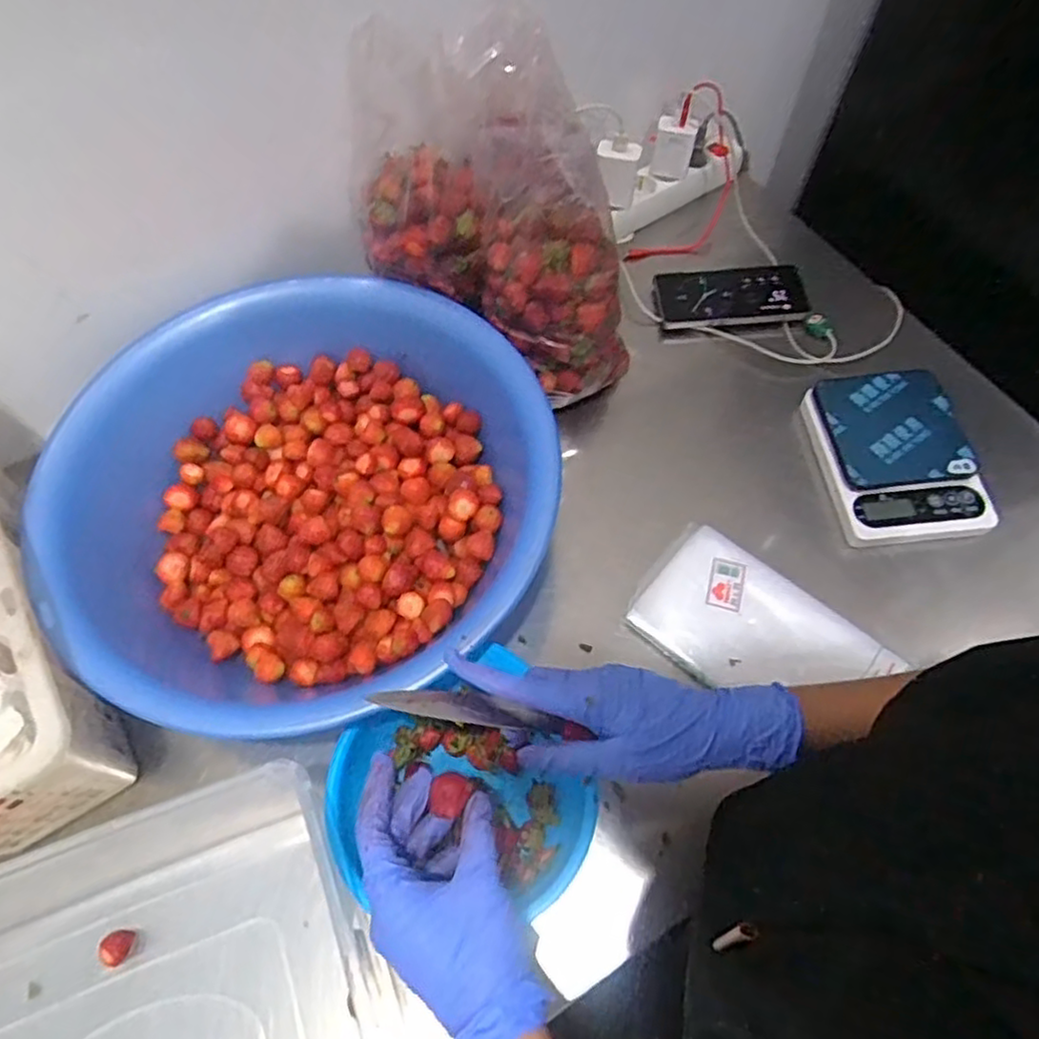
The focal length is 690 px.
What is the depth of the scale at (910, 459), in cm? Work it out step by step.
Edge pixels: (867, 373), (928, 540)
Physical size across the view ≈ 17.3 cm
Apparent size = √((928 − 867)² + (540 − 373)²) = 178 px
Depth = focal length × physical size ÷ apparent size = 690 × 17.3 ÷ 178 = 67.1 cm
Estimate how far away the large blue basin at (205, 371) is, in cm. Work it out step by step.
Edge pixels: (24, 505), (559, 505)
Physical size across the view ≈ 47.9 cm
Apparent size = 559 − 24 = 535 px
Depth = focal length × physical size ÷ apparent size = 690 × 47.9 ÷ 535 = 61.8 cm
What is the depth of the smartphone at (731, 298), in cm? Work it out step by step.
Edge pixels: (653, 303), (806, 292)
Physical size across the view ≈ 17.4 cm
Apparent size = √((806 − 653)² + (303 − 292)²) = 153 px
Depth = focal length × physical size ÷ apparent size = 690 × 17.4 ÷ 153 = 78.5 cm
